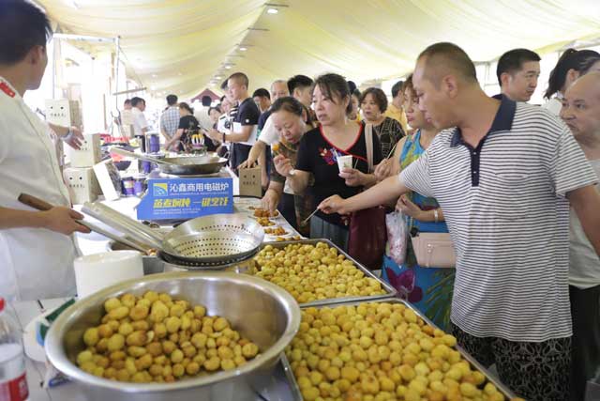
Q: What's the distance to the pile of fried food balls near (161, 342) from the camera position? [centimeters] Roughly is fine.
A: 124 centimeters
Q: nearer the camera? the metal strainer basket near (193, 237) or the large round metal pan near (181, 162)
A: the metal strainer basket
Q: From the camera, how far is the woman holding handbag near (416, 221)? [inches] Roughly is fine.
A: 90 inches
